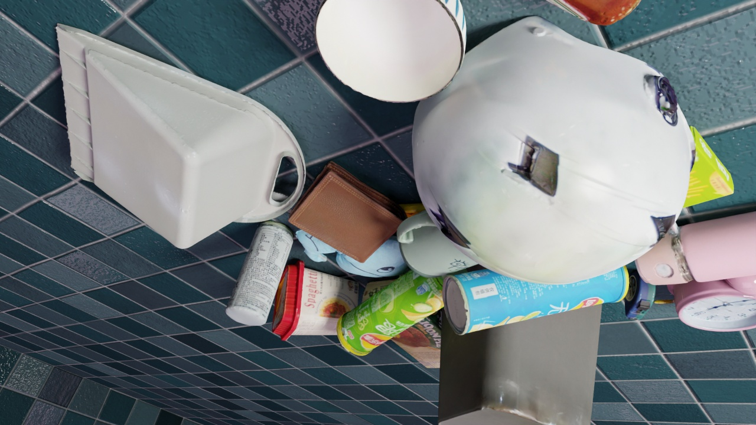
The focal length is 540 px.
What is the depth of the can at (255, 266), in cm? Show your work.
Opposite edges: (279, 222), (242, 323)
Actual size across the line of sight ≈ 15.6 cm
Size in pixels = √((279 - 242)² + (323 - 222)²) = 108 px
Distance from the camera = focal length × actual size / size in pixels = 540 × 15.6 / 108 = 78.0 cm
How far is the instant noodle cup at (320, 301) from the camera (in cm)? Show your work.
Opposite edges: (274, 301), (358, 300)
Actual size across the line of sight ≈ 13.9 cm
Size in pixels = √((358 - 274)² + (301 - 300)²) = 84 px
Distance from the camera = focal length × actual size / size in pixels = 540 × 13.9 / 84 = 89.4 cm
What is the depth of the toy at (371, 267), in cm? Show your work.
Opposite edges: (304, 251), (403, 258)
Actual size across the line of sight ≈ 14.2 cm
Size in pixels = √((403 - 304)² + (258 - 251)²) = 99 px
Distance from the camera = focal length × actual size / size in pixels = 540 × 14.2 / 99 = 77.5 cm
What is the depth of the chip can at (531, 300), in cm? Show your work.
Opposite edges: (443, 309), (628, 270)
Actual size across the line of sight ≈ 22.4 cm
Size in pixels = √((628 - 443)² + (309 - 270)²) = 189 px
Distance from the camera = focal length × actual size / size in pixels = 540 × 22.4 / 189 = 64.0 cm
